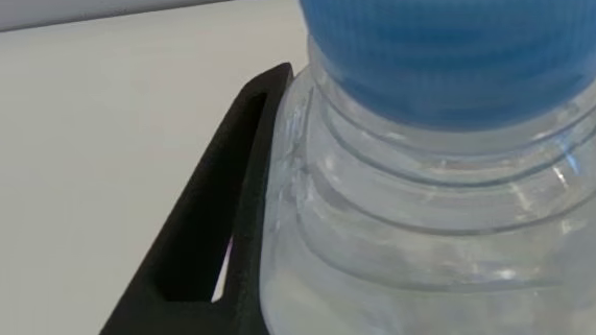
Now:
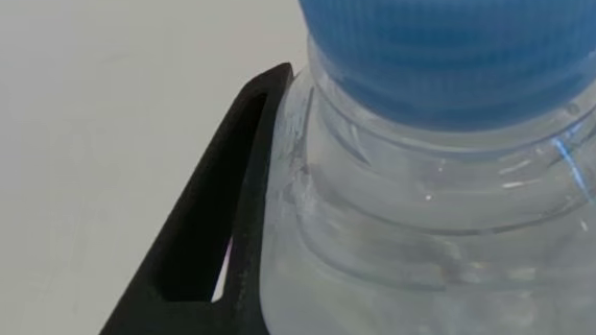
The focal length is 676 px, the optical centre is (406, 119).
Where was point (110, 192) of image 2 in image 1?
out of view
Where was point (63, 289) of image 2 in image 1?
out of view
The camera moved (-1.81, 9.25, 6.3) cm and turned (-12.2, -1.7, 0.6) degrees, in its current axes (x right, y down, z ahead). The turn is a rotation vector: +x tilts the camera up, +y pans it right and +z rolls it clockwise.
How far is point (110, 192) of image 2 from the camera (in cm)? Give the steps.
Same point in image 1: out of view, so can't triangulate
Estimated depth: about 26.2 cm
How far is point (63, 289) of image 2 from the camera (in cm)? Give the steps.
Same point in image 1: out of view, so can't triangulate
Estimated depth: about 24.6 cm
